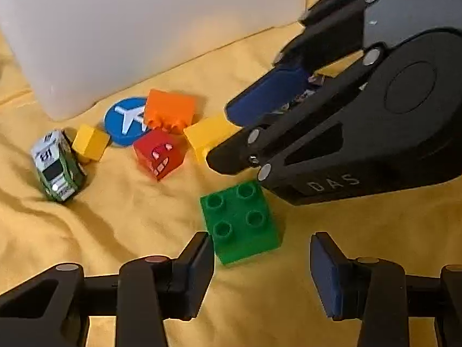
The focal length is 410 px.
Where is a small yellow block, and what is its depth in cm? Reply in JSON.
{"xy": [91, 143], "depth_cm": 24.2}
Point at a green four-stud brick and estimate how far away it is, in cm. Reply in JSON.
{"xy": [241, 221], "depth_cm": 18.6}
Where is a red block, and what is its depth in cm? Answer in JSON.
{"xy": [160, 153], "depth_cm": 22.5}
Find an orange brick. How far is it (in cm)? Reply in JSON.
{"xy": [171, 109], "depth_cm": 24.8}
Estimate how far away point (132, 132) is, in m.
0.251
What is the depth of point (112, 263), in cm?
19.0
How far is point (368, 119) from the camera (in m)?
0.113
